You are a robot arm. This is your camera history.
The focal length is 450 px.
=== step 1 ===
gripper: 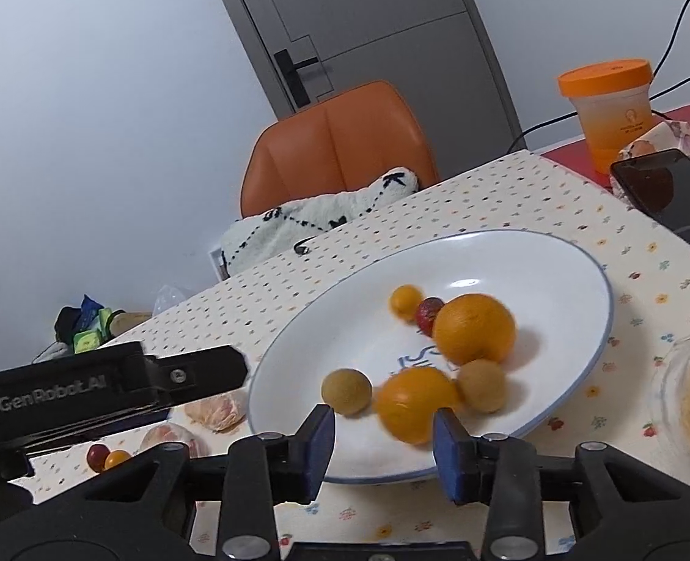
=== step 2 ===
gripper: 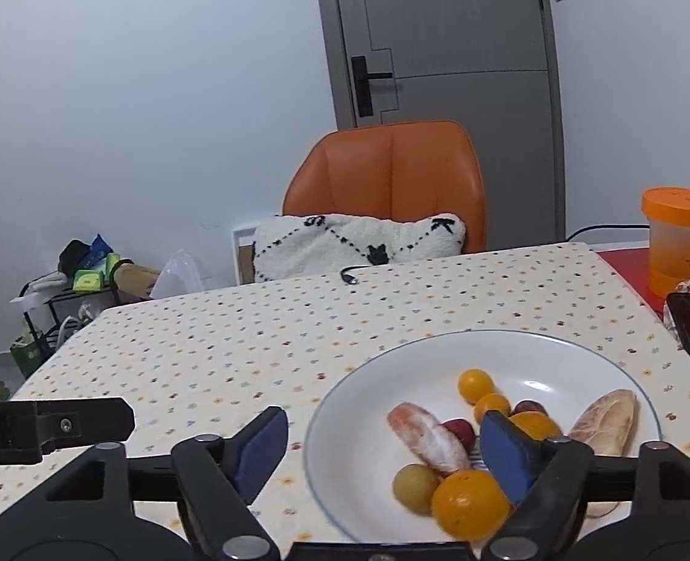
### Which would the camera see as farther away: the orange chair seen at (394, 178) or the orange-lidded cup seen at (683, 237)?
the orange chair

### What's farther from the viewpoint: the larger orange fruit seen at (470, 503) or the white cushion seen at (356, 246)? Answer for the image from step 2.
the white cushion

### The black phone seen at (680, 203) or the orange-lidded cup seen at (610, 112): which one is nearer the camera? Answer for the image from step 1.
the black phone

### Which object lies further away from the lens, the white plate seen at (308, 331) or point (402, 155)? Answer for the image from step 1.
point (402, 155)

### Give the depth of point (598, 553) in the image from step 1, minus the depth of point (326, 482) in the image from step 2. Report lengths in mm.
-184 millimeters

